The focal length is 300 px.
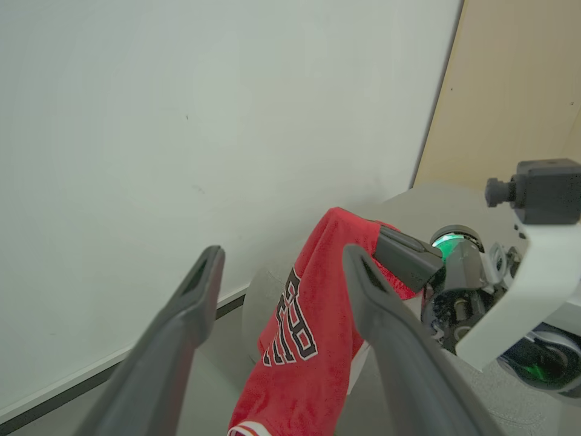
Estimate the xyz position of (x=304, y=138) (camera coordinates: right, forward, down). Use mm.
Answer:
(45, 938, -246)

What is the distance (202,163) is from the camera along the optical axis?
69.6 centimetres

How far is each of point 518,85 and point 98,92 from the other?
1551 mm

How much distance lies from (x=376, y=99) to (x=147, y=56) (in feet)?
2.922

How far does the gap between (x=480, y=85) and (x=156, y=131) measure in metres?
1.430

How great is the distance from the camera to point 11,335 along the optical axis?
49.1 centimetres

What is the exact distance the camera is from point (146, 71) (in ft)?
1.786

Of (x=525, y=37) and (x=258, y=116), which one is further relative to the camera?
(x=525, y=37)

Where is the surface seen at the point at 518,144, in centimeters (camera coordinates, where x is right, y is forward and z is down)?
(100.3, 132.3, -32.3)

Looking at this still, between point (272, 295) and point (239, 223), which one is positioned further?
point (239, 223)

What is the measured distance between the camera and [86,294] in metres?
0.577

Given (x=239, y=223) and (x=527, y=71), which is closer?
(x=239, y=223)

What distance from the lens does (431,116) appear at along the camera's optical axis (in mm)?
1668

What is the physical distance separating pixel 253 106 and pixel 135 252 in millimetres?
453

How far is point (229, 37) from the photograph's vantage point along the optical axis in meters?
0.649

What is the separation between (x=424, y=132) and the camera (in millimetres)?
1662

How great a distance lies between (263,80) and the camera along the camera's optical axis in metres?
0.753

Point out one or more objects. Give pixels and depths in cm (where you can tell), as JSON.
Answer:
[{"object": "beige panel", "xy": [554, 91], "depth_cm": 120.3}, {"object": "jersey", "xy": [306, 327]}]
